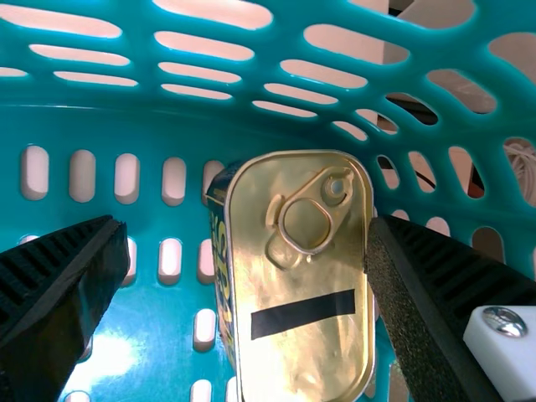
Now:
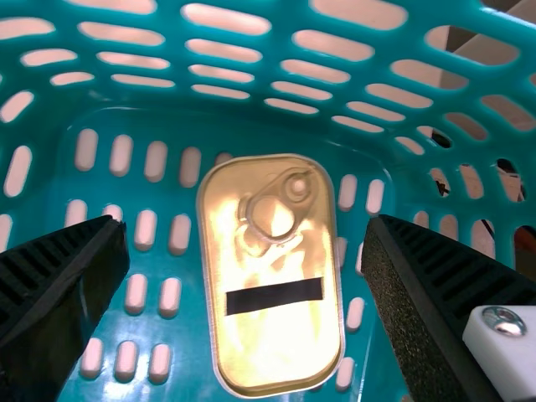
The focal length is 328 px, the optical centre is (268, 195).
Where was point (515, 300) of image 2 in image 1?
on the gripper
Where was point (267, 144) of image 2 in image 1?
[183, 127]
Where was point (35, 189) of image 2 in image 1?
out of view
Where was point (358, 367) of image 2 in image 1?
hidden
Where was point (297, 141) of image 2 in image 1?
[223, 120]
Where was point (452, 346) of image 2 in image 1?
on the gripper
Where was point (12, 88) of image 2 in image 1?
out of view
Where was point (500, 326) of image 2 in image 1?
on the gripper
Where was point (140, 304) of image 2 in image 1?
hidden
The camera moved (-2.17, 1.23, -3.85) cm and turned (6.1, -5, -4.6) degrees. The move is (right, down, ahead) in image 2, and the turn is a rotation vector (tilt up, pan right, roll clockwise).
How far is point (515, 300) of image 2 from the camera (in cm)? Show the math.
Match in image 1: it moves with the camera, so can't triangulate
Depth ≈ 7.2 cm
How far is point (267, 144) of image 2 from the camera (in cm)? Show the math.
Match in image 1: (183, 127)
Lens distortion: small
With the camera's turn undone = (183, 127) rotated by (-6.1, 5, 4.6) degrees = (218, 158)
Shift in x = 218 − 267 = -49 px
Pixels from centre = 218 − 268 = -50 px
Depth = (focal length × move right − pixels from centre × move ahead) / shift = (328 × (-2.17) − (-50) × (-3.85)) / (-49) = (-711.76 − 192.5) / (-49) = -904.26 / (-49) = 18.5 cm
